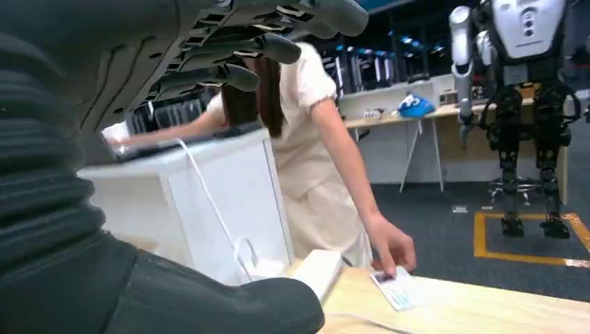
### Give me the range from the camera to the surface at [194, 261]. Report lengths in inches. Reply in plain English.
From the lens, the surface at [194, 261] is about 13 inches away.

